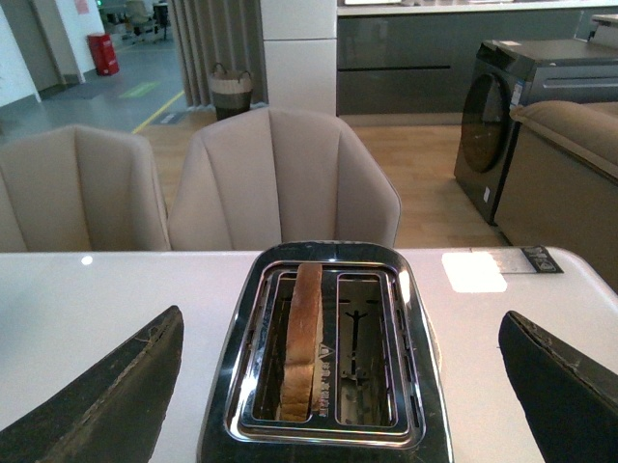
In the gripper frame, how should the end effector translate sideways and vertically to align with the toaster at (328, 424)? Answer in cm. 0.4 right, then 14.2 down
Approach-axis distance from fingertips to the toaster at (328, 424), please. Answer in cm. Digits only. 6.5
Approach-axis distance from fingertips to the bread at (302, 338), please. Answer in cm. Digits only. 10.2
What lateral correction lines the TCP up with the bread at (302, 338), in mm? 12 left
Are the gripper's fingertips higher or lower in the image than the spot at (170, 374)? higher
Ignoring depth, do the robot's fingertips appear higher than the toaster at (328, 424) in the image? yes
